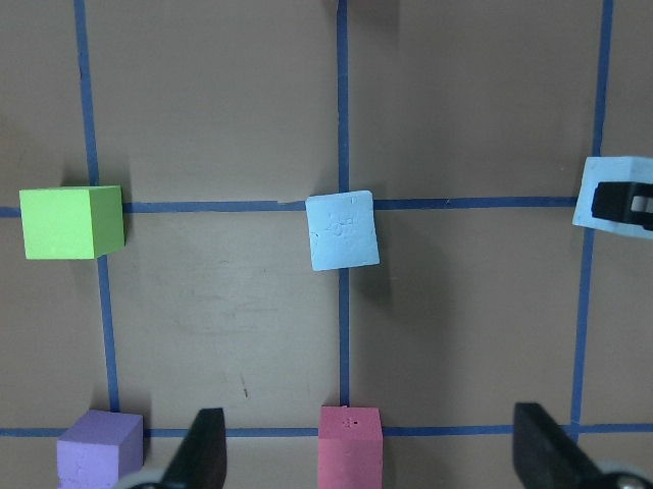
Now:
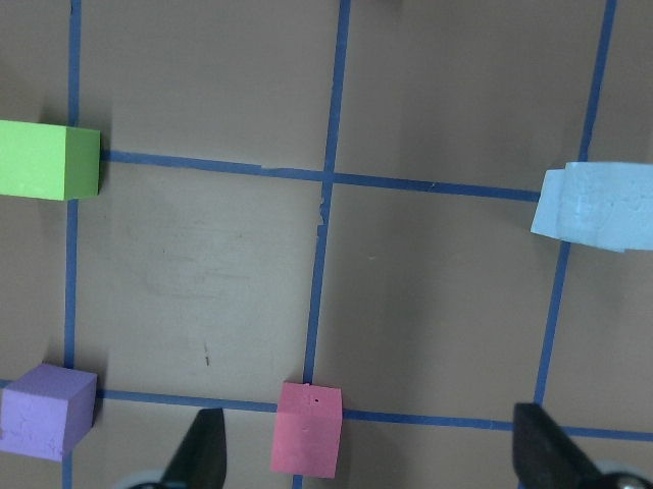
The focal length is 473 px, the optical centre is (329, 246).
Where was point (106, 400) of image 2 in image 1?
[154, 439]
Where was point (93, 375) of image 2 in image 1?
[138, 416]
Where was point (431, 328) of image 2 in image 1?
[460, 341]
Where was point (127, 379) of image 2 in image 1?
[171, 417]
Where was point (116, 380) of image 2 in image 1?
[161, 419]
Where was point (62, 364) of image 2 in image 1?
[109, 408]
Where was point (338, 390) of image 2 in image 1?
[375, 410]
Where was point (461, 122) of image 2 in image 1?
[469, 136]
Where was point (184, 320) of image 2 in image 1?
[219, 356]
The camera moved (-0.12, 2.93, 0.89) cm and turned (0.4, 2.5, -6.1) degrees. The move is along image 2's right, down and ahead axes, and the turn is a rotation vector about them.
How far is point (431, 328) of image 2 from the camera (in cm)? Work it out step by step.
In image 1: (460, 341)
Lens distortion: small
Without the rotation = (460, 341) rotated by (-0.4, -2.5, 6.1) degrees = (427, 356)
Parallax in y = 356 − 328 = 28 px
Pixels from centre = 356 − 246 = 110 px
Depth = (focal length × move down − pixels from centre × move ahead) ÷ parallax = (473 × 2.93 − 110 × 0.89) ÷ 28 = (1385.89 − 97.9) ÷ 28 = 1287.99 ÷ 28 = 46.0 cm
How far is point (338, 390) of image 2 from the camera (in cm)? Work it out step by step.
In image 1: (375, 410)
Lens distortion: small
Without the rotation = (375, 410) rotated by (-0.4, -2.5, 6.1) degrees = (337, 416)
Parallax in y = 416 − 390 = 26 px
Pixels from centre = 416 − 246 = 170 px
Depth = (focal length × move down − pixels from centre × move ahead) ÷ parallax = (473 × 2.93 − 170 × 0.89) ÷ 26 = (1385.89 − 151.3) ÷ 26 = 1234.59 ÷ 26 = 47.5 cm
